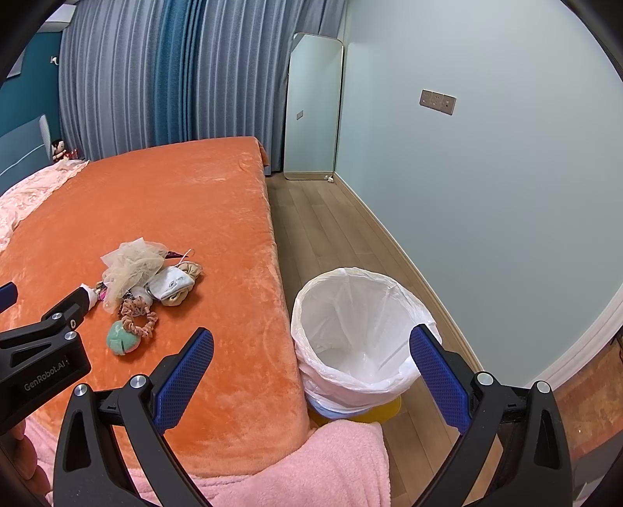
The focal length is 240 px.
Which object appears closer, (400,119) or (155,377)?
(155,377)

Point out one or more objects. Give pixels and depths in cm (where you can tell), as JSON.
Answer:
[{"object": "white plastic bag", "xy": [358, 332], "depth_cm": 53.9}, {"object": "wooden floor", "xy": [323, 234], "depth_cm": 150.0}, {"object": "tall mirror", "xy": [312, 105]}]

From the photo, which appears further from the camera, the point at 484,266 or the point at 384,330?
the point at 484,266

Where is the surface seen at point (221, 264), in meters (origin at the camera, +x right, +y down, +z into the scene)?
(-0.194, 0.005, 0.487)

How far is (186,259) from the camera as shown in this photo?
486 mm

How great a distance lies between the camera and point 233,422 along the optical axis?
0.255 metres

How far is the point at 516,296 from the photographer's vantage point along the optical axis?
2.109 feet

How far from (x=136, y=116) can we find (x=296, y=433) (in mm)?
2436

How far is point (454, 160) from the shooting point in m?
0.866

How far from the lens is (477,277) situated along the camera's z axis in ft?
2.721

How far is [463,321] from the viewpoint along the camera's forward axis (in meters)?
0.910

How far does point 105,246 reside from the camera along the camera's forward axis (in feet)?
1.609

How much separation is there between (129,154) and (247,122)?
1038 millimetres

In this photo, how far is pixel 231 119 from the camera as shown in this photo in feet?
5.671

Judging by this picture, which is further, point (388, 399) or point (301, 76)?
point (301, 76)

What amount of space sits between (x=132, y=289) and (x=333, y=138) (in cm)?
218.5

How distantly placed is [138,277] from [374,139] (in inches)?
63.29

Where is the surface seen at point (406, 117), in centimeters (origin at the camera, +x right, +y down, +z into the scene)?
(52.9, -81.9, 111.2)
